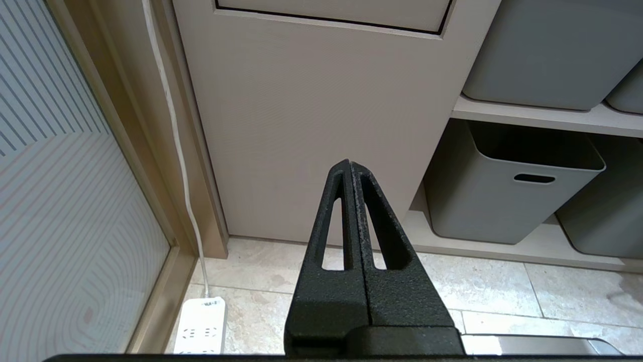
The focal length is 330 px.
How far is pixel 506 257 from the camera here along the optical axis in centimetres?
85.8

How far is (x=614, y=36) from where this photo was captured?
0.43 meters

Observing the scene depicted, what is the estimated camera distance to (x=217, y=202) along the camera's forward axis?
2.469ft

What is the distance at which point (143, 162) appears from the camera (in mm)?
553

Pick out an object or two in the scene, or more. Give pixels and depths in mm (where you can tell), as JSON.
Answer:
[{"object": "white cable", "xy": [175, 136]}, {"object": "power strip", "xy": [201, 327], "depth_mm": 689}]

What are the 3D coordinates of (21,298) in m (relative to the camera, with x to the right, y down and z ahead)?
(-0.341, 0.129, 0.370)

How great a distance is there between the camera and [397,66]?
46.7 cm

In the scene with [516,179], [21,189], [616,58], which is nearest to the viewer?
[21,189]

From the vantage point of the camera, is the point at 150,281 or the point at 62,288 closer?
the point at 62,288

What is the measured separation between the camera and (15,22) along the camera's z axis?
319 millimetres

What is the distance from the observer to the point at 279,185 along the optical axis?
0.70 m

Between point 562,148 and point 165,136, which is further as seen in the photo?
point 562,148

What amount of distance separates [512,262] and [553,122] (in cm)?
47.2

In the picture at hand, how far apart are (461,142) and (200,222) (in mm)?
608

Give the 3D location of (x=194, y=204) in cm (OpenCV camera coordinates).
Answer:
(-27.0, 3.9, 69.7)

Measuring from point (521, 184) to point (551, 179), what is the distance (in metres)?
0.06

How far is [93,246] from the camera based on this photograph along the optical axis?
478 millimetres

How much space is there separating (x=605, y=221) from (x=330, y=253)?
2.159 ft
